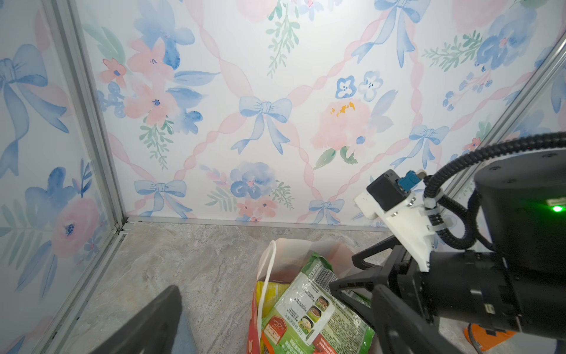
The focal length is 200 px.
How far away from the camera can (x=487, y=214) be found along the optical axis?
153mm

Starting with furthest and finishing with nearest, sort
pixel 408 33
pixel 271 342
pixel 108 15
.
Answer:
pixel 408 33
pixel 108 15
pixel 271 342

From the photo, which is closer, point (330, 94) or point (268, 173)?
point (330, 94)

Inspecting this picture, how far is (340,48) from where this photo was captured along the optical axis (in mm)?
498

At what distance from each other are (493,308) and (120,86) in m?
0.683

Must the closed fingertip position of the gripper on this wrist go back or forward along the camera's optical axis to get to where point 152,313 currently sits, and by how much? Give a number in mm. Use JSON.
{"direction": "back", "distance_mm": 19}

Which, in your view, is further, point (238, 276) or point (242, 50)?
point (238, 276)

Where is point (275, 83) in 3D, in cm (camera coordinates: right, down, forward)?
(-0.8, -23.8, 51.4)

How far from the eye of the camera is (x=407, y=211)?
19.7 centimetres

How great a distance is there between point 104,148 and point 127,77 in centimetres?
17.8

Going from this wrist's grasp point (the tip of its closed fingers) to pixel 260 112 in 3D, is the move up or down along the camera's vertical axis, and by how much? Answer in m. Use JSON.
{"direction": "up", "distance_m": 0.228}

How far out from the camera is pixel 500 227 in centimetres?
14.5

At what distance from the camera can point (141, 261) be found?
0.511 metres

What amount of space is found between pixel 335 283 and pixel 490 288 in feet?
0.457

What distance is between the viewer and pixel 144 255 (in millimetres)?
524

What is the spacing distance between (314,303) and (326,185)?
0.475 metres

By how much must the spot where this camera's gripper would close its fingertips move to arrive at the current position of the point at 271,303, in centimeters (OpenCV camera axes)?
(-1.0, 11.5, 19.4)

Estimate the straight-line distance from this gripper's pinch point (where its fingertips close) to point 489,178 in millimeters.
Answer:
177

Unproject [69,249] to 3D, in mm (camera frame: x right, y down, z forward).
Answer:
(-476, 143, 449)

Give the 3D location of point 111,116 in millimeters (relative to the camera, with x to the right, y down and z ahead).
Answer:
(-408, -148, 485)

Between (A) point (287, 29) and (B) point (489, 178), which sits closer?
(B) point (489, 178)

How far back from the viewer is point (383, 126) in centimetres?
63.2

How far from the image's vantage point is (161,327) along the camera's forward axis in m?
0.079

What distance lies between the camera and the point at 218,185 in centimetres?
63.5

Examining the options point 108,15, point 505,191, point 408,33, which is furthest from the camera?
point 408,33

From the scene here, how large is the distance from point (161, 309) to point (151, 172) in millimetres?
595

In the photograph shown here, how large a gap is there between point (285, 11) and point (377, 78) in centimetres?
29.5
